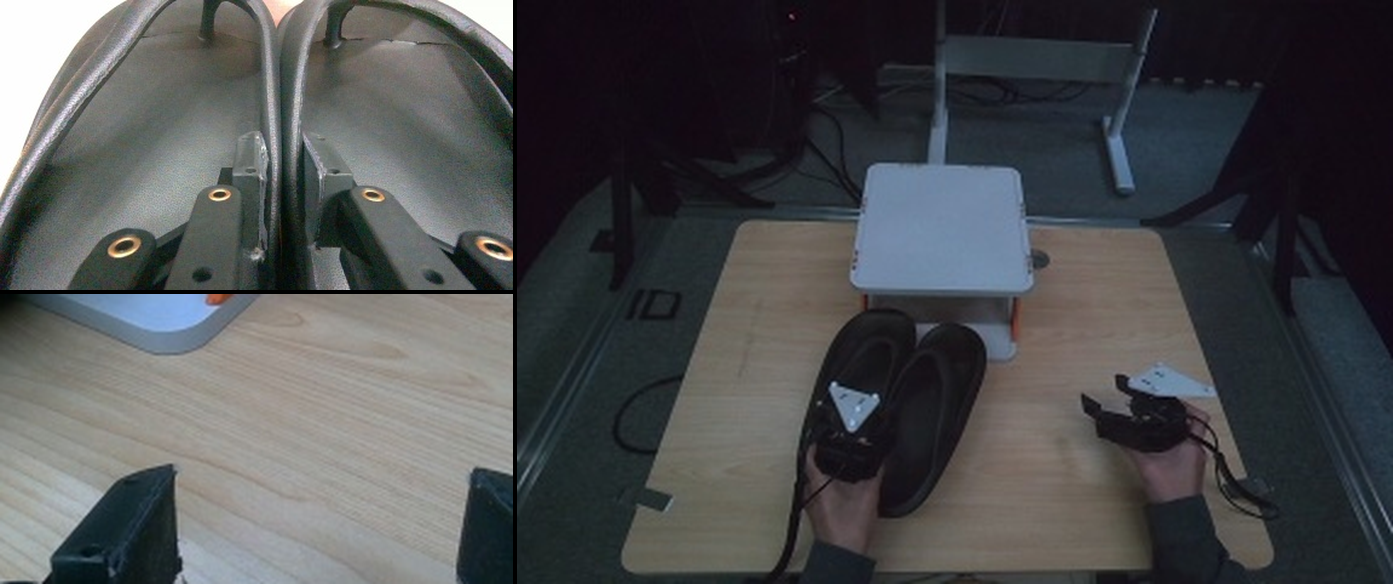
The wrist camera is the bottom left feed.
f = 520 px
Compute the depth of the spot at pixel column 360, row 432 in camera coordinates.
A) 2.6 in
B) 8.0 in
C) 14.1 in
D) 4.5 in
B
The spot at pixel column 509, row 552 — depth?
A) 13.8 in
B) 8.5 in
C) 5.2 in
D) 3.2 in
D
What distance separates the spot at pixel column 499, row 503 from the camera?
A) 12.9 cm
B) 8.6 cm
B
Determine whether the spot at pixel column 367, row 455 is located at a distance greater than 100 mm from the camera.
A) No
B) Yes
B
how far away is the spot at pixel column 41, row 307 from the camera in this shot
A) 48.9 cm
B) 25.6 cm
B
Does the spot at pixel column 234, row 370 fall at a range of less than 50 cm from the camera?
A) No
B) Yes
B
